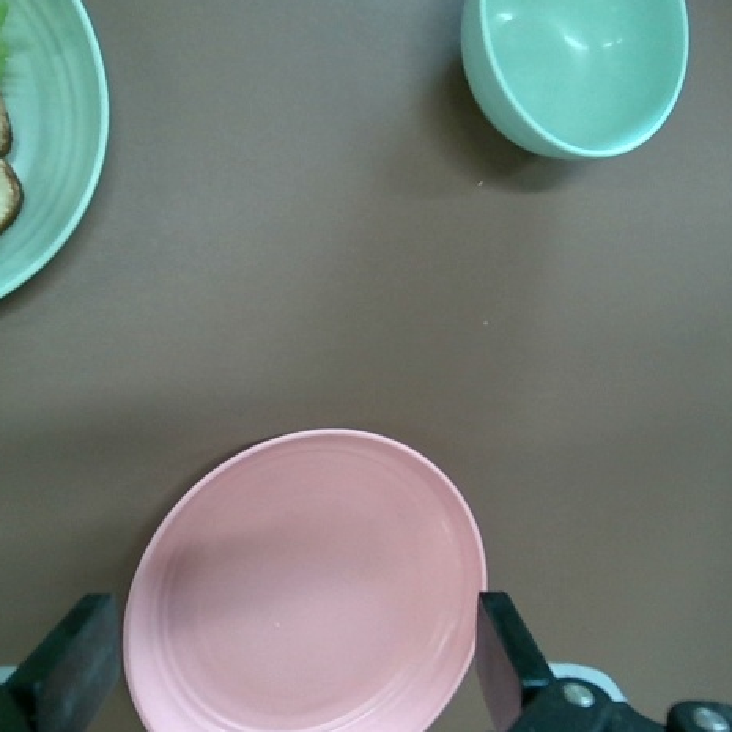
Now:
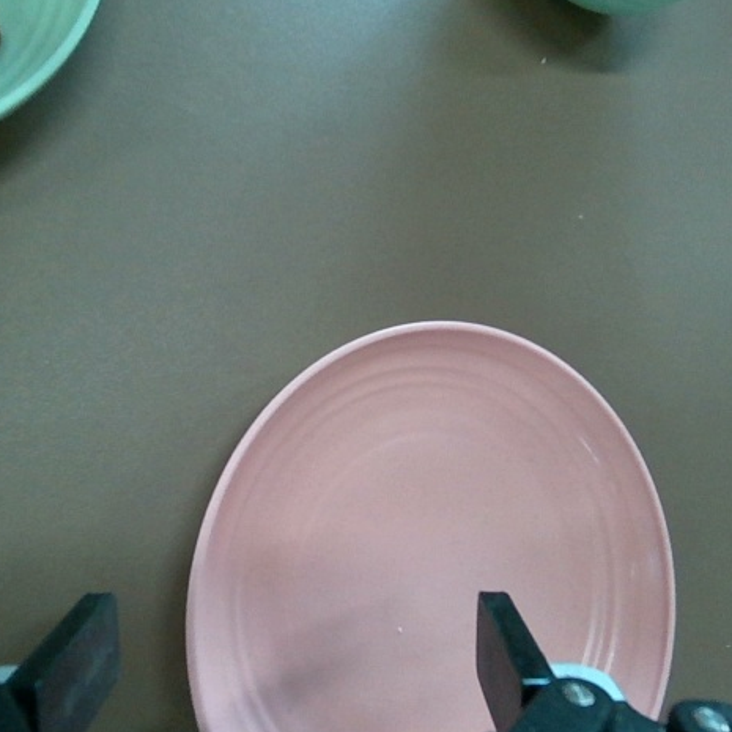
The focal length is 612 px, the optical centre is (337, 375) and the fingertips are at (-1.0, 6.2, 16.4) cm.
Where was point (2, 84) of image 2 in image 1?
[25, 236]
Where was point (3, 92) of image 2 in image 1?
[26, 246]
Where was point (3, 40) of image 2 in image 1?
[26, 199]
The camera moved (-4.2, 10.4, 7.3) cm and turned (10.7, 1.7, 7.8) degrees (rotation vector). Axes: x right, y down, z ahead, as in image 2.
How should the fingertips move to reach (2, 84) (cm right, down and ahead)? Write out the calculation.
Match in image 1: (25, 236)
Lens distortion: small
With the camera's turn undone = (25, 236) rotated by (-10.7, -1.7, -7.8) degrees = (-1, 395)
Disparity in y = 395 − 84 = 311 px
Pixels from centre = 395 − 375 = 20 px
Depth = (focal length × move down − pixels from centre × move ahead) ÷ disparity = (612 × 10.4 − 20 × 7.3) ÷ 311 = (6364.8 − 146) ÷ 311 = 6218.8 ÷ 311 = 20.0 cm
Right of the camera ≈ -11.1 cm
Down from the camera ≈ -9.6 cm
Offset = (right, down, depth) − fingertips = (-11.1, -9.6, 20.0) − (-1.0, 6.2, 16.4) = (-10.1, -15.8, 3.6) cm
If I closed now, would that point be between the fingertips? no
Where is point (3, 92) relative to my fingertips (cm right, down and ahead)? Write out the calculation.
Match in image 1: (26, 246)
Lens distortion: small
With the camera's turn undone = (26, 246) rotated by (-10.7, -1.7, -7.8) degrees = (1, 405)
Disparity in y = 405 − 92 = 313 px
Pixels from centre = 405 − 375 = 30 px
Depth = (focal length × move down − pixels from centre × move ahead) ÷ disparity = (612 × 10.4 − 30 × 7.3) ÷ 313 = (6364.8 − 219) ÷ 313 = 6145.8 ÷ 313 = 19.6 cm
Right of the camera ≈ -10.8 cm
Down from the camera ≈ -9.2 cm
Offset = (right, down, depth) − fingertips = (-10.8, -9.2, 19.6) − (-1.0, 6.2, 16.4) = (-9.8, -15.4, 3.2) cm
If I closed now, would that point be between the fingertips? no
